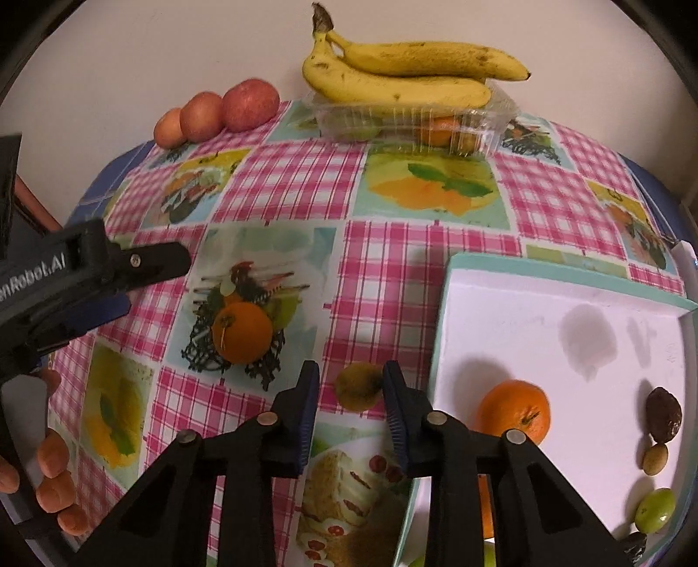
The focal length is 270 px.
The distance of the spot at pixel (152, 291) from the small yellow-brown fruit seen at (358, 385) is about 199mm.
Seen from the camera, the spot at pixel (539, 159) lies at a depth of 202mm.
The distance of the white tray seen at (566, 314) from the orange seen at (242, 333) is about 199mm.
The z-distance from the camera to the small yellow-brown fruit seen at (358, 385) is 124mm.
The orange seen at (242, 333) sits 135mm from the camera.
